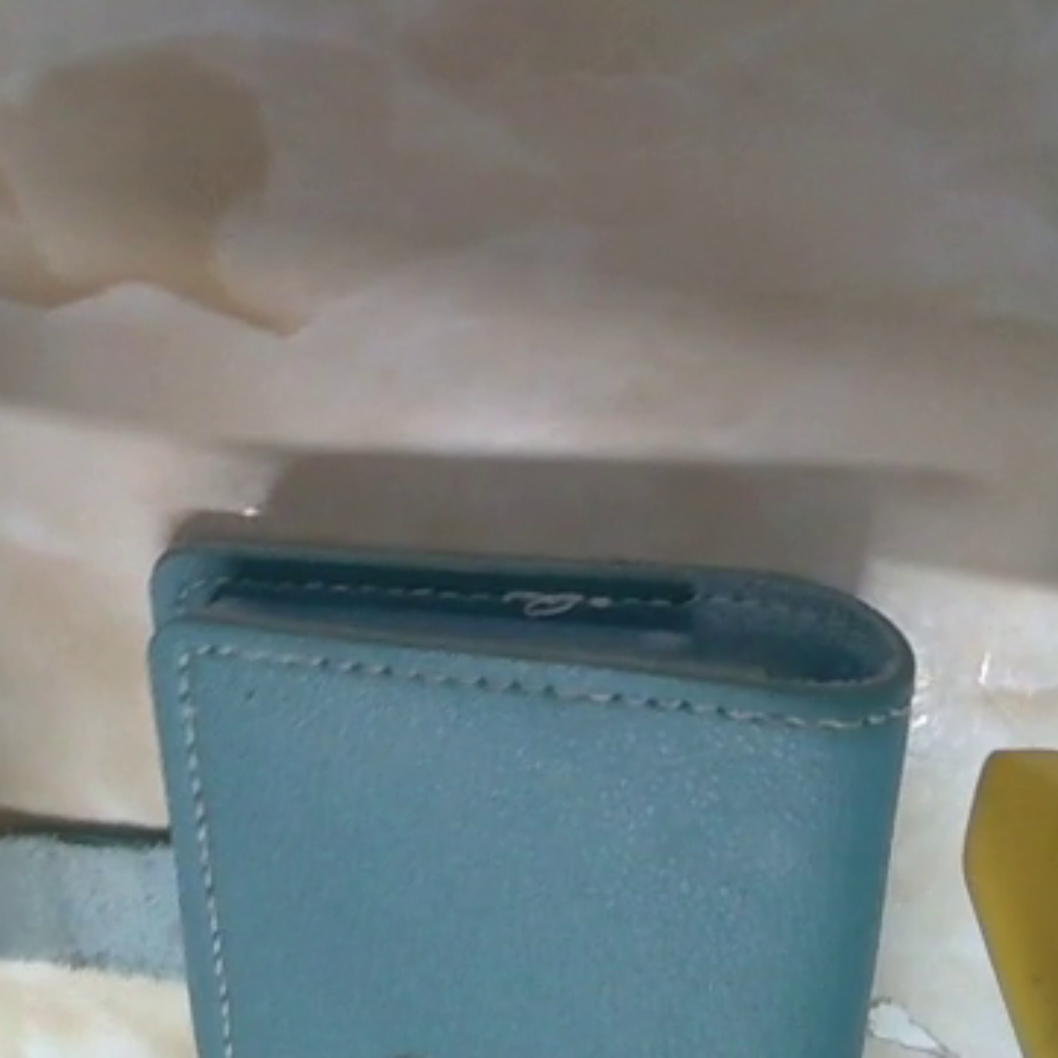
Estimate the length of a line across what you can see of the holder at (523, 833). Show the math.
Physical span ≈ 7.0 cm
Opposite edges: (168, 798), (898, 798)
Span in the image = 898 - 168 = 730 px
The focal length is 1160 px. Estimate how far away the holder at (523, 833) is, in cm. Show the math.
Depth = focal length × physical span / span in the image = 1160 × 7.0 / 730 = 11.1 cm
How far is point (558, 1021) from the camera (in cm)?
11.6
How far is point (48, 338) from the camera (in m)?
0.12
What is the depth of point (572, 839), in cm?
10.8
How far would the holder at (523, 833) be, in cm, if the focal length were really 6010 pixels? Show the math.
Depth = focal length × physical span / span in the image = 6010 × 7.0 / 730 = 57.6 cm
